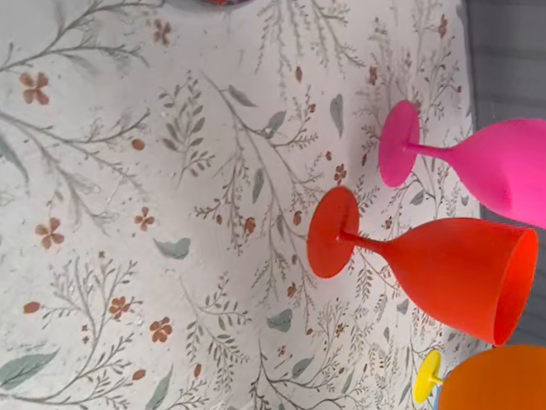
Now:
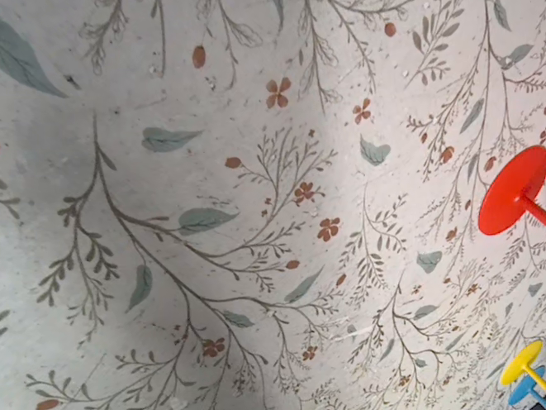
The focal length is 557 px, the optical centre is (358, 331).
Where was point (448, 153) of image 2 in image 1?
[250, 223]
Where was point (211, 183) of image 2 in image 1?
[17, 332]
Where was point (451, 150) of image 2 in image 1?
[252, 220]
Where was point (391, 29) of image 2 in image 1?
[139, 144]
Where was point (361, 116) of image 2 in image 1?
[145, 223]
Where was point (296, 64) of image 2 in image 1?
[58, 203]
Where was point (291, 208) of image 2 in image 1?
[113, 325]
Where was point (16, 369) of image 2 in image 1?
out of view
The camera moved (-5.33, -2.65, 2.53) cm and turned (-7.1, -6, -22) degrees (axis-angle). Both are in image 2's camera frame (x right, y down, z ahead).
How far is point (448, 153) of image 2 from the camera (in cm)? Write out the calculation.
Match in image 1: (250, 223)
Lens distortion: small, but non-square pixels can throw off triangulation
Estimated depth: about 35.9 cm
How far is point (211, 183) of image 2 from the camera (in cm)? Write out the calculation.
Match in image 1: (17, 332)
Lens distortion: small, but non-square pixels can throw off triangulation
Estimated depth: about 26.1 cm
